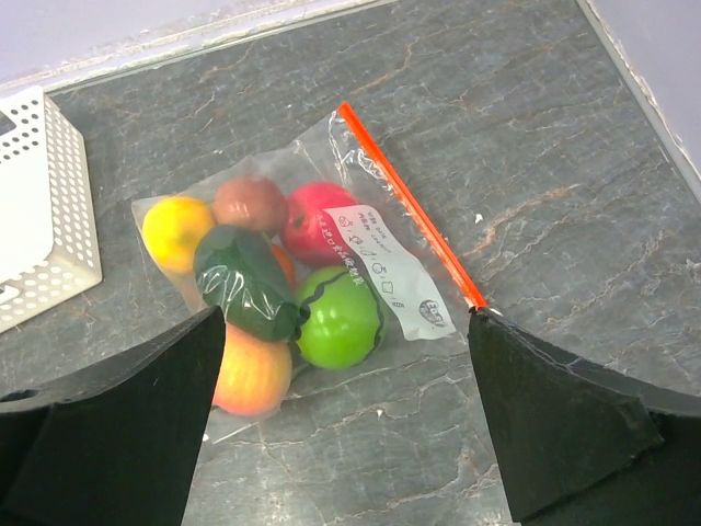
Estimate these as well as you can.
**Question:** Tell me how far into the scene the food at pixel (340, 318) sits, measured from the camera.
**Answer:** Depth: 12.4 inches.

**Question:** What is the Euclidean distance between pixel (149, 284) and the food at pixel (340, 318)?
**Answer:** Around 10.3 inches.

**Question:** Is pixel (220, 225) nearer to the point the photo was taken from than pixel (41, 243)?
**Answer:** yes

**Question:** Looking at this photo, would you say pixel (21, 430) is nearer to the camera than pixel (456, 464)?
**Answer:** yes

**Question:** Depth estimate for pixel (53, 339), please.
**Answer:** The depth is 18.1 inches.

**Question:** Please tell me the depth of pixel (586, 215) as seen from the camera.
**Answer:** I'd say 15.5 inches.

